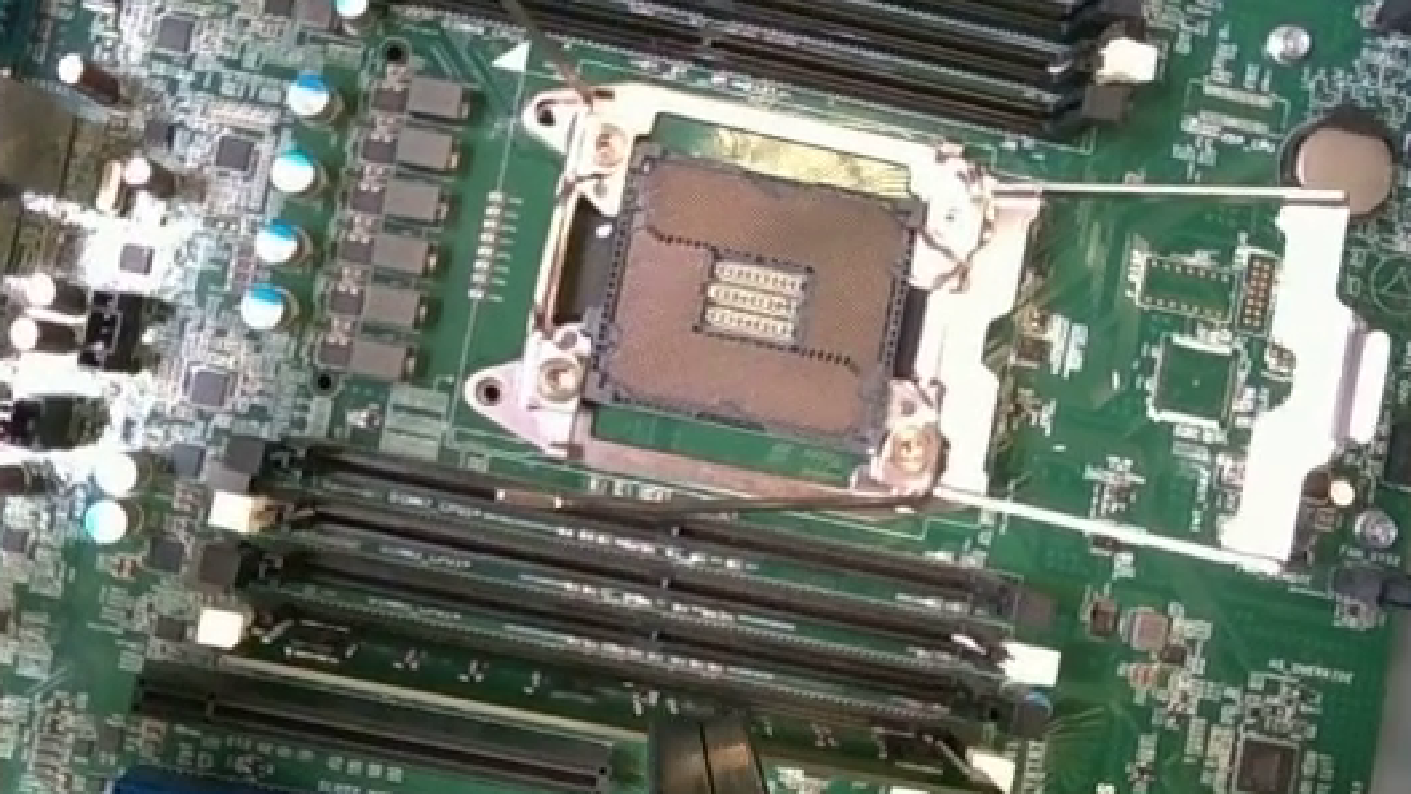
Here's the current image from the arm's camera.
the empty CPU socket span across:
6 cm
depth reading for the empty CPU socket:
21 cm
